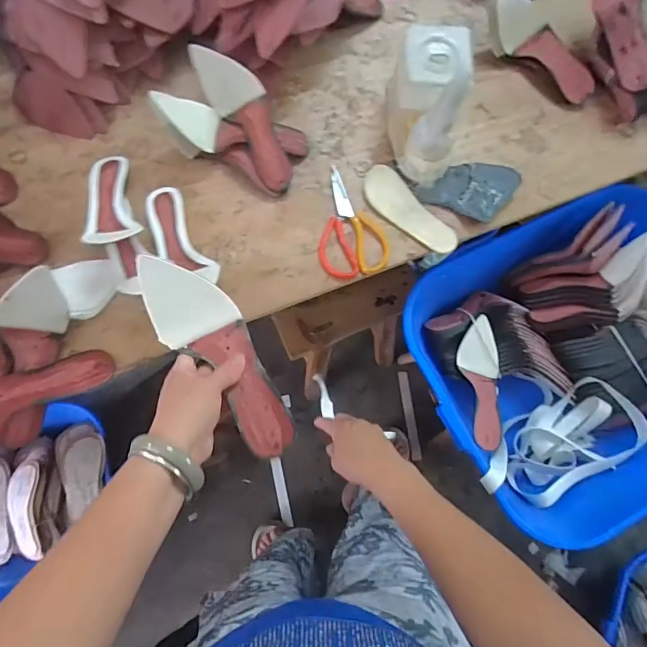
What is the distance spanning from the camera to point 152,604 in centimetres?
116.2

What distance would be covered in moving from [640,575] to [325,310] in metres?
1.056

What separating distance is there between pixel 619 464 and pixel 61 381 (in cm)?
95.1

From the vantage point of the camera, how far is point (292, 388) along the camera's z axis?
53.23 inches

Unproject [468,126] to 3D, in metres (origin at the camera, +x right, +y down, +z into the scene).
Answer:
(0.259, -0.352, 0.787)

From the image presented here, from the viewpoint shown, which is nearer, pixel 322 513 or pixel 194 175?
pixel 194 175

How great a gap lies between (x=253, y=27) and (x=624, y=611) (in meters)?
1.500

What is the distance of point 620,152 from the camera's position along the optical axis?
0.786m

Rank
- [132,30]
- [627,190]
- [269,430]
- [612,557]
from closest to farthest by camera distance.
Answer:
[269,430]
[132,30]
[627,190]
[612,557]

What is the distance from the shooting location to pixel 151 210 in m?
0.696

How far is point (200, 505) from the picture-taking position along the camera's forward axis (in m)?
1.281

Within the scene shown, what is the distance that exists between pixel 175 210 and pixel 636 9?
81.1cm

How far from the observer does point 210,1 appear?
688 mm

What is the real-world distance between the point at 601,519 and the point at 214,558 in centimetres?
98.5

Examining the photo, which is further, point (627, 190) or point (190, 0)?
point (627, 190)

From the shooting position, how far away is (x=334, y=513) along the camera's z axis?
4.103 ft

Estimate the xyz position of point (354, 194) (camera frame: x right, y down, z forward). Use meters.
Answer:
(0.051, -0.214, 0.733)

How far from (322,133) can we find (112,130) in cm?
35.7

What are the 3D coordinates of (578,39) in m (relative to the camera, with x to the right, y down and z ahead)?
(0.469, -0.523, 0.811)

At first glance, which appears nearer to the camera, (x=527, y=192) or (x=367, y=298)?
(x=527, y=192)

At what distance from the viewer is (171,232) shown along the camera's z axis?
0.684 metres

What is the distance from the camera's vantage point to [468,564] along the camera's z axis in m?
0.376

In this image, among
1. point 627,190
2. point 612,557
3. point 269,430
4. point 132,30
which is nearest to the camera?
point 269,430
